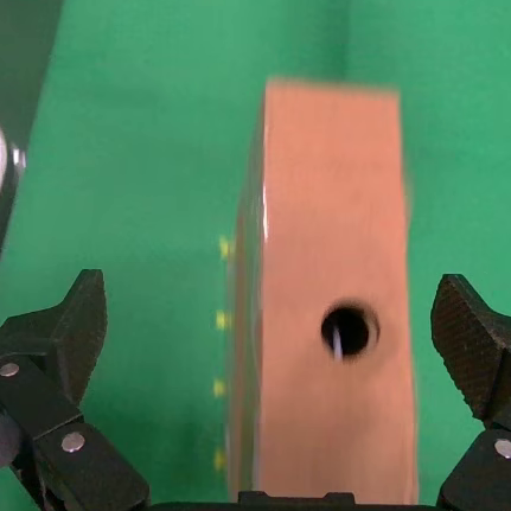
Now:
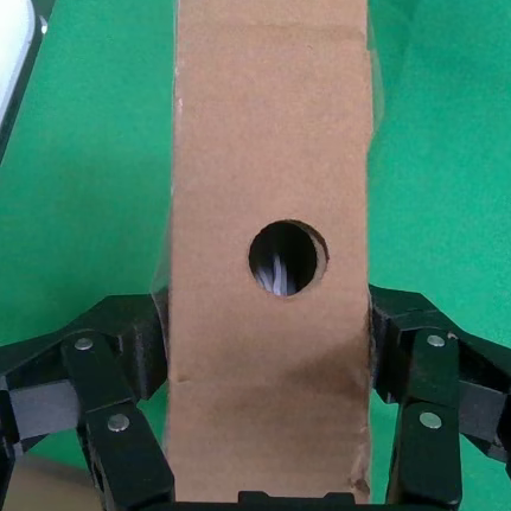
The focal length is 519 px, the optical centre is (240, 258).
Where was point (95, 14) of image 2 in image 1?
[69, 146]
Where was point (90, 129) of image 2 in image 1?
[75, 246]
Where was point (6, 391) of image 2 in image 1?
on the gripper
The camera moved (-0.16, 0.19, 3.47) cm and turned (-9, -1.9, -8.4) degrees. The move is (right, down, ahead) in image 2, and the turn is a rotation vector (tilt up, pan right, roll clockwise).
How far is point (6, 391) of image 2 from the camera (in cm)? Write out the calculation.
Same point in image 1: it moves with the camera, so can't triangulate
Depth ≈ 10.4 cm
